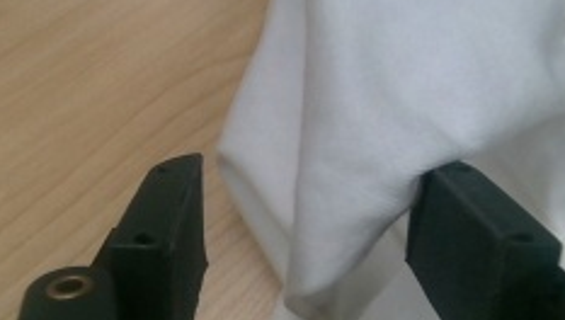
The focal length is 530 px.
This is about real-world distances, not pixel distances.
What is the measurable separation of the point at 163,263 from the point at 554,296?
5.2 centimetres

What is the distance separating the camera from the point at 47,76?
22.6cm

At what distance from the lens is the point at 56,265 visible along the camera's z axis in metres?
0.180

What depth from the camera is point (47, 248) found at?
18.4 cm

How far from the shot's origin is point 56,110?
0.708ft

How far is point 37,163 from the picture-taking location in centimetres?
20.3

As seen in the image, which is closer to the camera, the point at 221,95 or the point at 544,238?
the point at 544,238

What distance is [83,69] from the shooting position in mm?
227

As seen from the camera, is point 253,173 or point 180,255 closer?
point 180,255

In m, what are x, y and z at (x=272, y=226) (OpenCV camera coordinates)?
(-0.003, 0.018, 0.146)

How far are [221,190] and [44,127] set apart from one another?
8.2cm

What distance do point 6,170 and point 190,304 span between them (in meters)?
0.151

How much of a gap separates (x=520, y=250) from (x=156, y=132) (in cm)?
15.9

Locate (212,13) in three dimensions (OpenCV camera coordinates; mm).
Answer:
(-32, -67, 239)

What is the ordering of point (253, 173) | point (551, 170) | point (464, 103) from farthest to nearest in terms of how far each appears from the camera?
1. point (551, 170)
2. point (253, 173)
3. point (464, 103)

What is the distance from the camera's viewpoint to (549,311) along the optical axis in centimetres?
7.1

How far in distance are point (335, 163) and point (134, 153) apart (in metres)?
0.128

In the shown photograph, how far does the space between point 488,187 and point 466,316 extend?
0.83 inches

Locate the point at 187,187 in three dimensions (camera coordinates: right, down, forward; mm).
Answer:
(-17, 5, 91)

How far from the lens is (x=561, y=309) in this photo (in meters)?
0.067

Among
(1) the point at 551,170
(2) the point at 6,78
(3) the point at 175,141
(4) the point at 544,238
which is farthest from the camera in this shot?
(2) the point at 6,78

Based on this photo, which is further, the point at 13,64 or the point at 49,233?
the point at 13,64

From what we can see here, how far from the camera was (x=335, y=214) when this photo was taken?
0.307 feet
